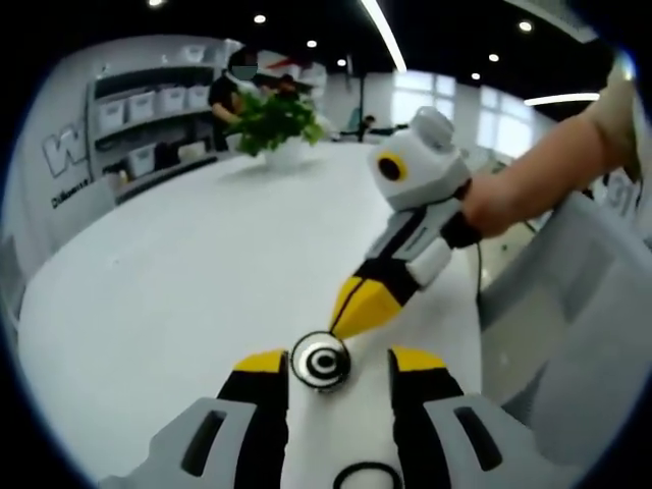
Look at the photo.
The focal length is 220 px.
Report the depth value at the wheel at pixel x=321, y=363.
Around 6.0 inches.

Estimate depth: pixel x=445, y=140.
Around 5.6 inches.

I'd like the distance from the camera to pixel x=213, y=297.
Around 9.0 inches.

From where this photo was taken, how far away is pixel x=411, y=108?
Around 150.5 inches.

